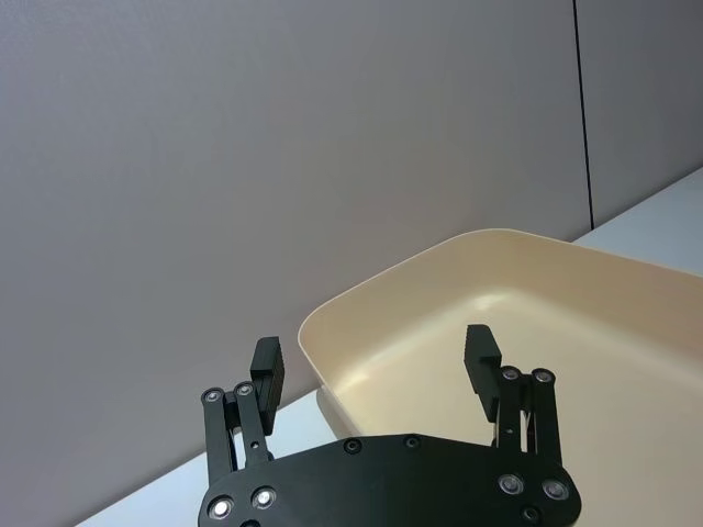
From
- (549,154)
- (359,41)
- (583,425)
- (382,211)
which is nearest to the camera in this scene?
(583,425)

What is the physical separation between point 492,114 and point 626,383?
278mm

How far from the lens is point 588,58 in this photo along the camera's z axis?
0.483 meters

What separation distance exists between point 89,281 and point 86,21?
17.7 centimetres

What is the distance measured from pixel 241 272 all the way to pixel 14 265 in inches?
6.16

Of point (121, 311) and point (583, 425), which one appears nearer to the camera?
point (583, 425)

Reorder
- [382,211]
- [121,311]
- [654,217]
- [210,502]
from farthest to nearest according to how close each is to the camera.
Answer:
1. [654,217]
2. [382,211]
3. [121,311]
4. [210,502]

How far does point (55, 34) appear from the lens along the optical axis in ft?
0.895

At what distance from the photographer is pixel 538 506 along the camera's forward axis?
105 millimetres

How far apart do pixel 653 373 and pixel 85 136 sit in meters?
0.453

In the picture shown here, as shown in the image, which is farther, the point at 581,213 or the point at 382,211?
the point at 581,213

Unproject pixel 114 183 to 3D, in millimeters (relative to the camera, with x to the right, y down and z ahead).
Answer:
(-172, -53, 309)

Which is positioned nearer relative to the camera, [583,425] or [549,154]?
[583,425]

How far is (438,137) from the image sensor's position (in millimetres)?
424

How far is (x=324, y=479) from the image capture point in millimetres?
115

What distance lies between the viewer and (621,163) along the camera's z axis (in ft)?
1.822

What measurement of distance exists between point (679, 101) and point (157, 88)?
646 millimetres

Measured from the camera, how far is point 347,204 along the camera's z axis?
39.9cm

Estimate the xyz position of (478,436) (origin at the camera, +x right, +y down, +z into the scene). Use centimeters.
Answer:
(9.4, 13.5, 32.5)

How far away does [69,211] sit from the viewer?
0.988ft

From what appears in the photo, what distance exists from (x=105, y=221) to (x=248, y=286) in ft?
0.396

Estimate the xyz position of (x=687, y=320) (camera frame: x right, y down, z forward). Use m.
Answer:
(0.245, 0.046, 0.314)

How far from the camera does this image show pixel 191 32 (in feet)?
1.004
